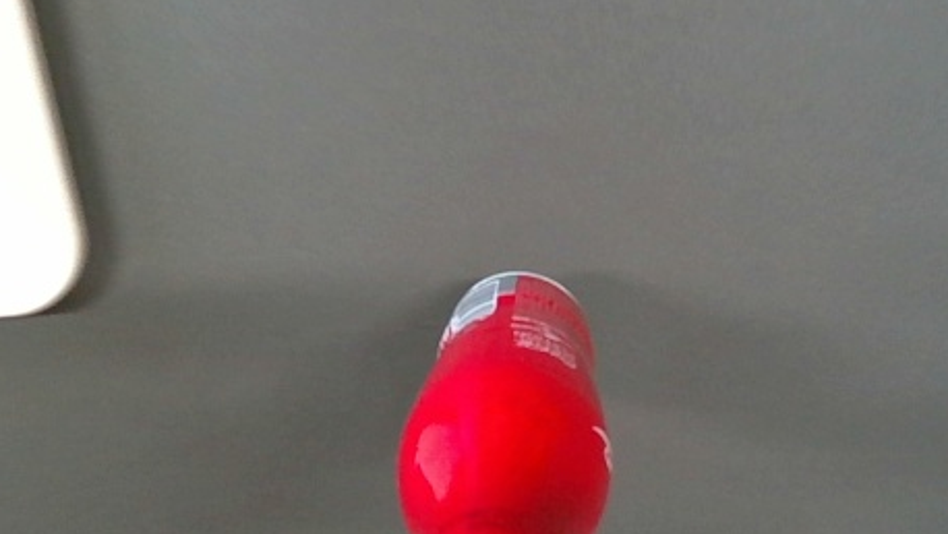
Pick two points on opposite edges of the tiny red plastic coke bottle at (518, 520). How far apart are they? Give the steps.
Actual span ≈ 3.9 cm
Opposite edges: (406, 519), (596, 521)
Apparent span = √((596 − 406)² + (521 − 519)²) = 190 px
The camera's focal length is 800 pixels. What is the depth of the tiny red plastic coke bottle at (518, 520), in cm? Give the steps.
Distance = focal length × actual span ÷ apparent span = 800 × 3.9 ÷ 190 = 16.4 cm
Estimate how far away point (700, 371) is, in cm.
33.6
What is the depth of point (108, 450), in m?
0.345
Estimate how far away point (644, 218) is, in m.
0.319
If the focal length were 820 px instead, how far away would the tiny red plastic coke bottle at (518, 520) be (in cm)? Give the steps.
Distance = focal length × actual span ÷ apparent span = 820 × 3.9 ÷ 190 = 16.8 cm
